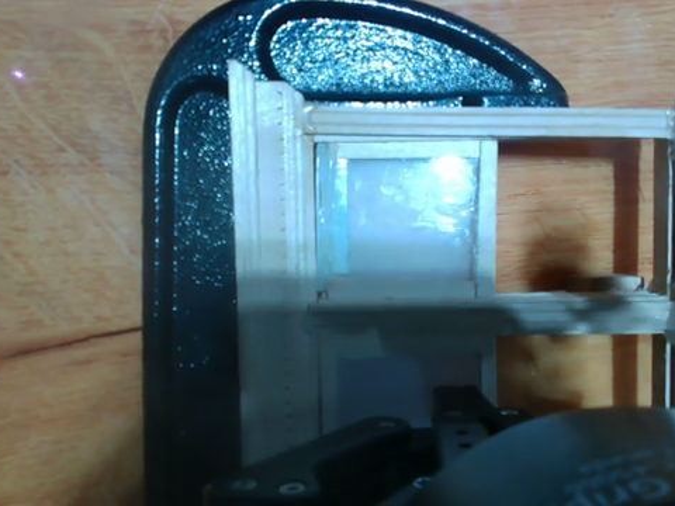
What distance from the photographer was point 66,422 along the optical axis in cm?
22.8

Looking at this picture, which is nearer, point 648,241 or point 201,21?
point 201,21

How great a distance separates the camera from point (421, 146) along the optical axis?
8.04 inches

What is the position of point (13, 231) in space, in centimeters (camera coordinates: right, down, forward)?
(-11.2, -0.8, 22.3)

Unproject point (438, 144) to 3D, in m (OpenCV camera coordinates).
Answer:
(0.032, -0.035, 0.204)

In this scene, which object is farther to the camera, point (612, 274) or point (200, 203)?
point (612, 274)

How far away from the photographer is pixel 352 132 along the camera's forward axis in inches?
7.94

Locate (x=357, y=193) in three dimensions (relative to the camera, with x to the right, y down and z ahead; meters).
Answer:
(0.007, -0.019, 0.207)

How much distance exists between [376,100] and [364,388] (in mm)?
96

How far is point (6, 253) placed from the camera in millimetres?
223

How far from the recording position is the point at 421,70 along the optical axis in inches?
8.28

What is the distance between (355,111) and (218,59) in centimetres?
4.8

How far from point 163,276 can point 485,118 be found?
0.381ft

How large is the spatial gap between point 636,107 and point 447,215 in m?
0.09

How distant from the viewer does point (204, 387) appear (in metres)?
0.21

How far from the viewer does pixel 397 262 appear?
20.9 cm

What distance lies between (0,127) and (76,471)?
0.12m

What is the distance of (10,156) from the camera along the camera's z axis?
0.22 meters

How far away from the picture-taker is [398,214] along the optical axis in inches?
8.18

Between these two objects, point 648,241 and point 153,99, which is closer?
point 153,99

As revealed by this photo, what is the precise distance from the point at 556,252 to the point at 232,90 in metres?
0.13
